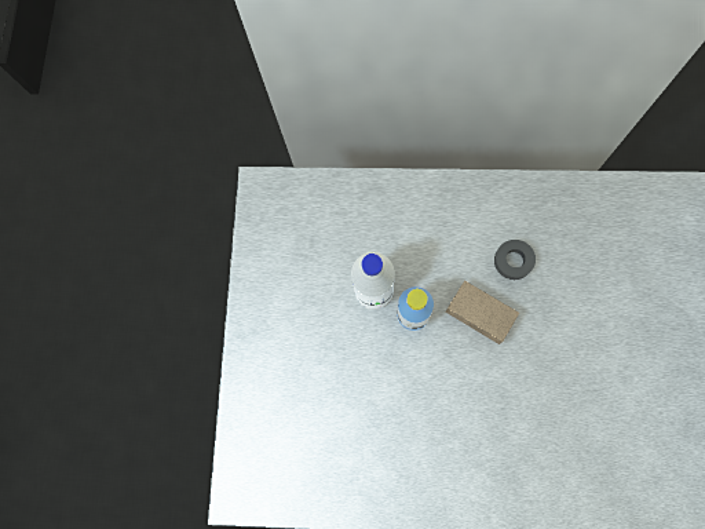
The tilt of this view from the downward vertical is 15°.
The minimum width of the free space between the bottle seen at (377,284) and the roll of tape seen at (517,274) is 7.0 inches.
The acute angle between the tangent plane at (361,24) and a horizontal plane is 90°.
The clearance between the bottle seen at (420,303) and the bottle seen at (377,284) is 0.7 inches.
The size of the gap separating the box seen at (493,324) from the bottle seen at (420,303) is 1.0 inches.
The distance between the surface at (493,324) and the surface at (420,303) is 6.2 inches.
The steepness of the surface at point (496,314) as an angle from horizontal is 0°.
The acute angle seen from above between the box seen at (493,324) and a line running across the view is 33°.
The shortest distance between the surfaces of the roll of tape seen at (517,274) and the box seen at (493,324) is 1.9 inches.
